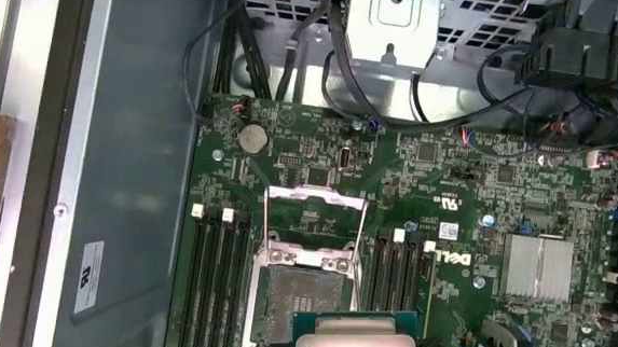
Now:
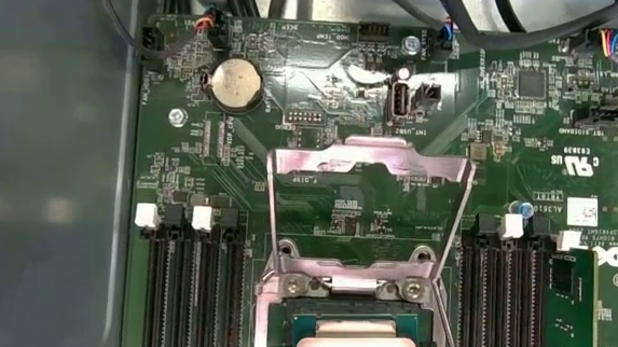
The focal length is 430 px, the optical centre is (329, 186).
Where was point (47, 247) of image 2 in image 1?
[153, 223]
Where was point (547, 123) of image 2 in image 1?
[433, 177]
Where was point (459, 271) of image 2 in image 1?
[371, 258]
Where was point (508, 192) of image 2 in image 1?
[405, 215]
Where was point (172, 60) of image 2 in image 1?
[216, 121]
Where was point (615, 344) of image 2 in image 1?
[459, 309]
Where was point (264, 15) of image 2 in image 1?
[273, 94]
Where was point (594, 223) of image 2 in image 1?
[455, 238]
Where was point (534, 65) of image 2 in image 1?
[430, 141]
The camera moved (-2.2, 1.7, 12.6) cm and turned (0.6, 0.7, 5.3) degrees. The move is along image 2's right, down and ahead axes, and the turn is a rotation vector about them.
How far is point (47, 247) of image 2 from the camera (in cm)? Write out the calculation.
Same point in image 1: (153, 223)
Lens distortion: small
Corrected for the turn = (153, 223) rotated by (-0.6, -0.7, -5.3) degrees = (151, 244)
Parallax in x = 151 - 47 = 104 px
Pixels from centre = 151 - 329 = -178 px
Depth = (focal length * move right - pixels from centre * move ahead) / parallax = (430 * (-2.2) - (-178) * 12.6) / 104 = (-946 - (-2242.8)) / 104 = 1296.8 / 104 = 12.5 cm
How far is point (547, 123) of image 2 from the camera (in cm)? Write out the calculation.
Same point in image 1: (433, 177)
Lens distortion: small
Corrected for the turn = (433, 177) rotated by (-0.6, -0.7, -5.3) degrees = (426, 172)
Parallax in x = 426 - 547 = -121 px
Pixels from centre = 426 - 329 = 97 px
Depth = (focal length * move right - pixels from centre * move ahead) / parallax = (430 * (-2.2) - 97 * 12.6) / (-121) = (-946 - 1222.2) / (-121) = -2168.2 / (-121) = 17.9 cm
